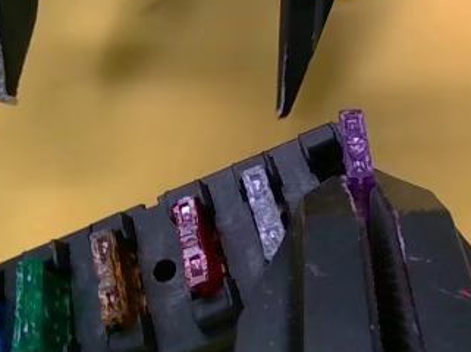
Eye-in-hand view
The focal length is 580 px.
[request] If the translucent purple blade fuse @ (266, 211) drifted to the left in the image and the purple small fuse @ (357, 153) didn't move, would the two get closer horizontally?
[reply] no
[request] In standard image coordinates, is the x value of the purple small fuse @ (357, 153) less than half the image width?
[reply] no
